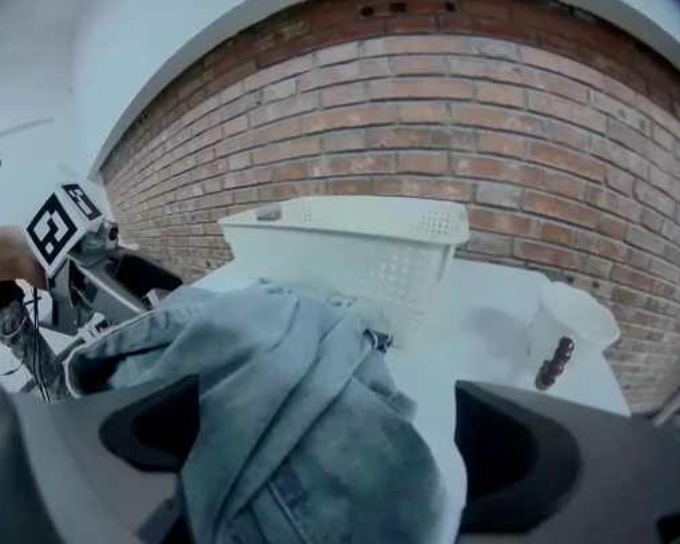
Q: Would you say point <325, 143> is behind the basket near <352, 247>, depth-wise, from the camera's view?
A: Yes.
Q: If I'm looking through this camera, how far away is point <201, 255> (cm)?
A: It's roughly 86.5 cm from the lens.
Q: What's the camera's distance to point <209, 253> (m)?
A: Maybe 0.833 m.
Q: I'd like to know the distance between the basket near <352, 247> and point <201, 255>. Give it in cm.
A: Looks like 96.6 cm.
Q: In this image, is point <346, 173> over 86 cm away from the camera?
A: No.
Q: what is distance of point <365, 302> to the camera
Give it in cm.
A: Looks like 22.2 cm.
